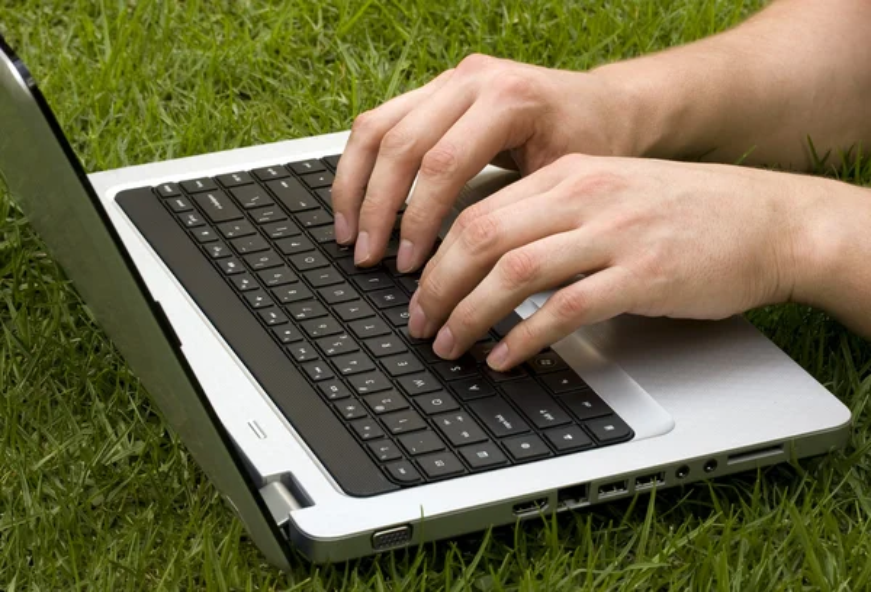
1. How far away from the viewer does the black key located at (536, 404) sit? Answer in m. Digits only.
0.839
2. What distance is there between the surface at (148, 55) and the black key located at (536, 404)? Answer in m. Digits only.
0.466
3. Which is nearer in depth, the surface at (148, 55) or the surface at (526, 467)?
surface at (526, 467)
4. What is the direct line distance between the laptop keyboard located at (376, 338) and the surface at (526, 467)? Answer in m. Digits only.
0.105
5. please estimate depth for the surface at (221, 66)
Answer in m. Digits only.
1.202
6. How far is the surface at (221, 66) located from the surface at (610, 99)? Answer in m. Digits only.
0.299
7. What distance separates the laptop keyboard from the camera? Answer in m. Digits only.
0.879
